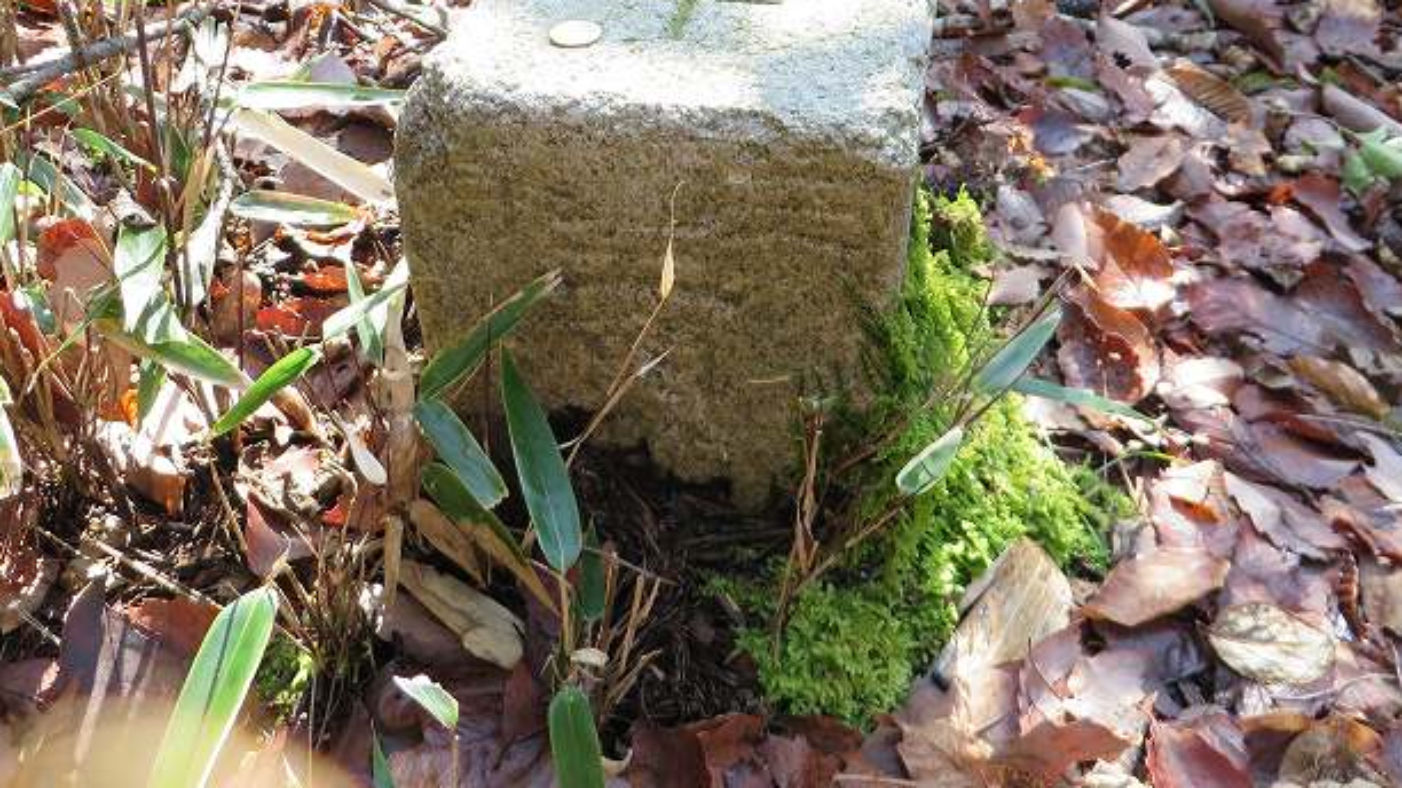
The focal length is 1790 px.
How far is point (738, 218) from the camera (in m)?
0.563
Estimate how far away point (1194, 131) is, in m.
0.887
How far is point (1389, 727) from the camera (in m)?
0.614
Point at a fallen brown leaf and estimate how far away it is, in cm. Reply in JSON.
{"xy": [482, 782], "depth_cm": 55.8}
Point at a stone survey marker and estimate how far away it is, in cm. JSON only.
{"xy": [690, 136], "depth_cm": 54.8}
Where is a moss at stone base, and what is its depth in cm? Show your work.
Position in the image: (947, 523)
Edge pixels: (846, 715), (979, 216)
Size in pixels = √((979 - 846)² + (715 - 216)²) = 516 px
Actual size ≈ 18.3 cm
Depth = focal length · actual size / size in pixels = 1790 · 18.3 / 516 = 63.5 cm
